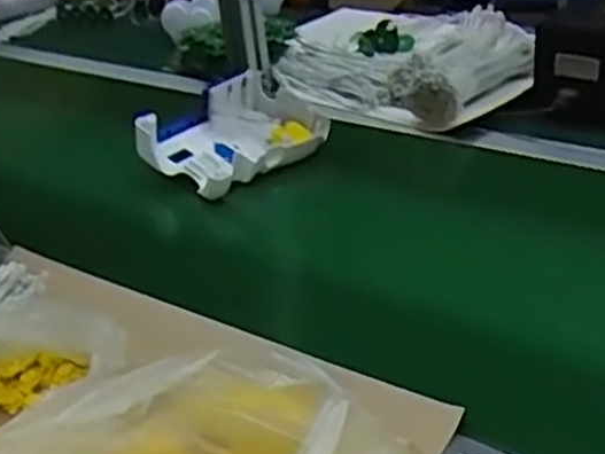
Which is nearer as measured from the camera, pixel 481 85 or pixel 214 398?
pixel 214 398

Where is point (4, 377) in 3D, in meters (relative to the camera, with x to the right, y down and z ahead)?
(-0.227, 0.115, 0.641)

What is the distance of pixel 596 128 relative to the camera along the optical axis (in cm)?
94.4

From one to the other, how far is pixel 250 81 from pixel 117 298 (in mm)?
475

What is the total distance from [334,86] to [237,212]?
272 mm

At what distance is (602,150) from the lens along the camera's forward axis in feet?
3.123

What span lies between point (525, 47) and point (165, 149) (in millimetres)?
456

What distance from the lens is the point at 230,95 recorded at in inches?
39.37

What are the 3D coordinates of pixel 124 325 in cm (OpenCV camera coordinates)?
(-12.3, 6.8, 58.3)

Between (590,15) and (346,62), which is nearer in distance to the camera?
(590,15)

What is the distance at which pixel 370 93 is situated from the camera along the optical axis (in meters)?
1.067

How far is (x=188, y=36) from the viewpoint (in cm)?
122.4

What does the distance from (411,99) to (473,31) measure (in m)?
0.222

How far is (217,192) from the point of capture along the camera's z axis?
883 millimetres

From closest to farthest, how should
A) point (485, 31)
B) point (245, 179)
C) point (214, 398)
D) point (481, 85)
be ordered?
point (214, 398)
point (245, 179)
point (481, 85)
point (485, 31)

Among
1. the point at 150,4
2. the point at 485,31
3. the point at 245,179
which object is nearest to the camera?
the point at 245,179

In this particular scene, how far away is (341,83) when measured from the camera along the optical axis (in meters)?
1.102

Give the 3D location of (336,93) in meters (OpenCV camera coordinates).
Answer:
(0.044, -0.170, 1.084)

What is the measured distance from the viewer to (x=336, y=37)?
1319 millimetres

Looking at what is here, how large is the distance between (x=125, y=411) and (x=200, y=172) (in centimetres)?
46.8

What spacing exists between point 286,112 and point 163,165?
15.6 centimetres

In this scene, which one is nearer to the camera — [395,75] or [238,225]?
[238,225]

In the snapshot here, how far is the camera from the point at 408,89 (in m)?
1.003
